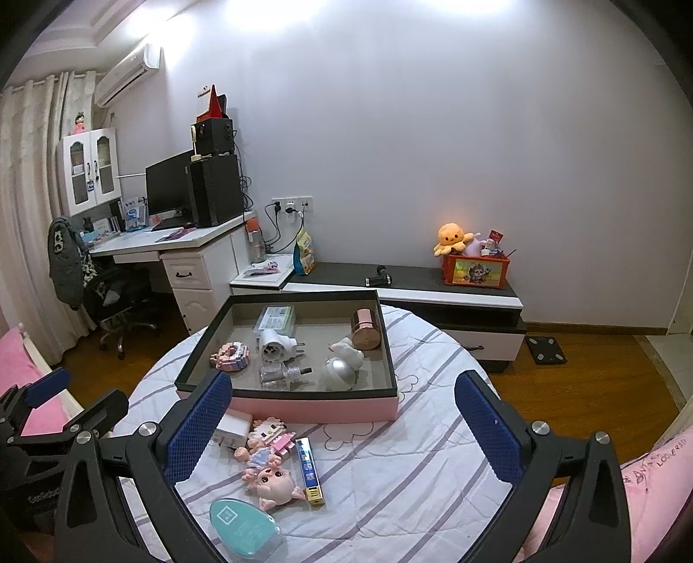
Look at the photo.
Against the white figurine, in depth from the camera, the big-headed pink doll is closer.
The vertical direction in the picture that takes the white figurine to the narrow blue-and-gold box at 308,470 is down.
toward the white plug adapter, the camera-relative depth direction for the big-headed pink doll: farther
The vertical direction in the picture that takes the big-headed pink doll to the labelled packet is up.
